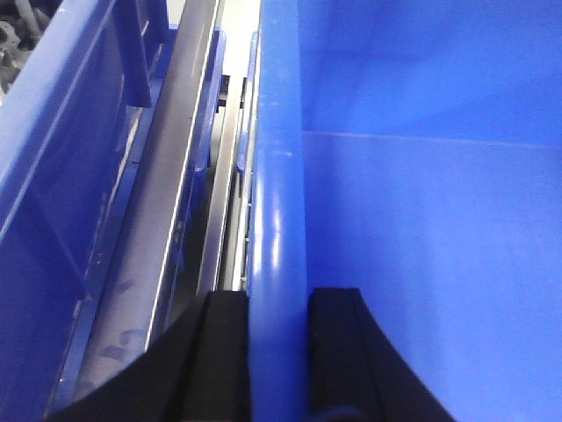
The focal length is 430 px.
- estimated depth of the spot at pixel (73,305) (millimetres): 290
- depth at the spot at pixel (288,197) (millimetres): 123
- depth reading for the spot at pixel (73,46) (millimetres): 203
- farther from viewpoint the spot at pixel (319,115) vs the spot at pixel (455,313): spot at pixel (319,115)
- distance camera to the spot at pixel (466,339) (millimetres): 270
